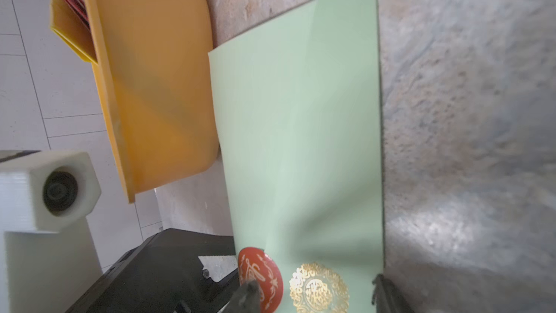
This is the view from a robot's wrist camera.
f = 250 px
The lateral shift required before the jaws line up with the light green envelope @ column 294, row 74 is one centimetre to the left.
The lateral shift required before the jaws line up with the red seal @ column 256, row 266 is three centimetres to the left.
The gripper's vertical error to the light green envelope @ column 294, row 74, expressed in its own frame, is six centimetres up.
